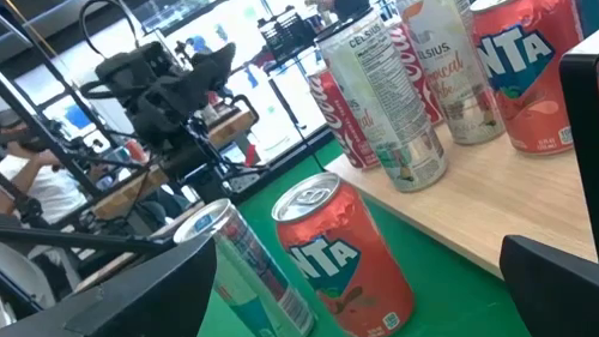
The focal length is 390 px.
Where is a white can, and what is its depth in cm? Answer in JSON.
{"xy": [361, 54], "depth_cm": 29.6}
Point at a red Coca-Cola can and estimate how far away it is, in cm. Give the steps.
Location: (326, 91)
Opposite edges: (315, 73), (367, 169)
Span in pixels = √((367 - 315)² + (169 - 73)²) = 109 px
Real span ≈ 12.0 cm
Depth = focal length · real span / span in pixels = 390 · 12.0 / 109 = 42.9 cm
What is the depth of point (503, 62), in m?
0.267
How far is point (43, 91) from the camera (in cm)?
287.9
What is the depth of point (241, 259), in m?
0.296
